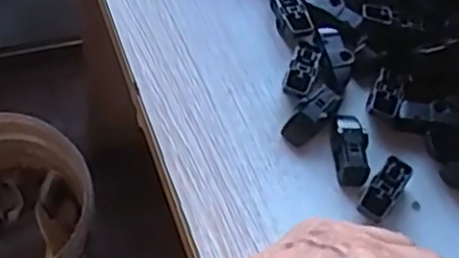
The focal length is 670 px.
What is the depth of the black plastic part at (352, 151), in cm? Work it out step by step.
Edges: (348, 116), (351, 188)
Actual size ≈ 4.5 cm
Apparent size = √((351 - 348)² + (188 - 116)²) = 72 px
Distance from the camera = focal length · actual size / apparent size = 670 · 4.5 / 72 = 41.9 cm
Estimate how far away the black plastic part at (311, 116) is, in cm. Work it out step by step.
Edges: (332, 89), (287, 143)
Actual size ≈ 4.5 cm
Apparent size = √((332 - 287)² + (143 - 89)²) = 70 px
Distance from the camera = focal length · actual size / apparent size = 670 · 4.5 / 70 = 43.1 cm
